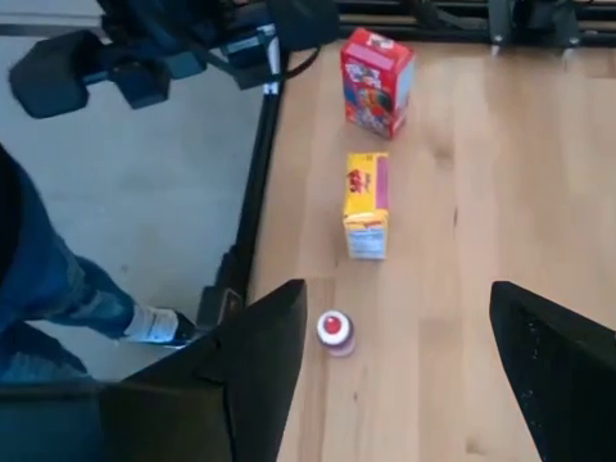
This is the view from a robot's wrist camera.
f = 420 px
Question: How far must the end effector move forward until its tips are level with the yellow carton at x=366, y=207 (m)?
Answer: The forward offset of the yellow carton at x=366, y=207 from the gripper's fingertips along the approach axis is 0.262 meters.

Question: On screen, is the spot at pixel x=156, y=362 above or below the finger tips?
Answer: The spot at pixel x=156, y=362 appears below the finger tips in the image.

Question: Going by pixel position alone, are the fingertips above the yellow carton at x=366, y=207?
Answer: No.

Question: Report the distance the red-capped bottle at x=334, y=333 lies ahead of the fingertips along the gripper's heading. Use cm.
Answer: In the pointing direction, the distance still to close between the jaws and the red-capped bottle at x=334, y=333 is 20.6 centimeters.

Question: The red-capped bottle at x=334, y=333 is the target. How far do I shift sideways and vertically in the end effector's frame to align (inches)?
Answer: The alignment correction needed for the red-capped bottle at x=334, y=333 in gripper coordinates is 1.4 inches left and 6.0 inches down.

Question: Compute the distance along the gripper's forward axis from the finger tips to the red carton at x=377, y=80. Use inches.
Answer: Along the tool axis, the red carton at x=377, y=80 sits beyond the tool tip by 15.6 inches.

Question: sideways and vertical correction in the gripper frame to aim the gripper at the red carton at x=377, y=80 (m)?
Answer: In the gripper's own frame, pointing the fingers straight at the red carton at x=377, y=80 calls for a shift of 0.004 meters right and 0.047 meters up.

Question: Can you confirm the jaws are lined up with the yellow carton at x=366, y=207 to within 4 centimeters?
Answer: No

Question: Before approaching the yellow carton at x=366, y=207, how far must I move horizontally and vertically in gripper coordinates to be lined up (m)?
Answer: The alignment correction needed for the yellow carton at x=366, y=207 in the gripper's own frame is 0.009 meters left and 0.059 meters down.

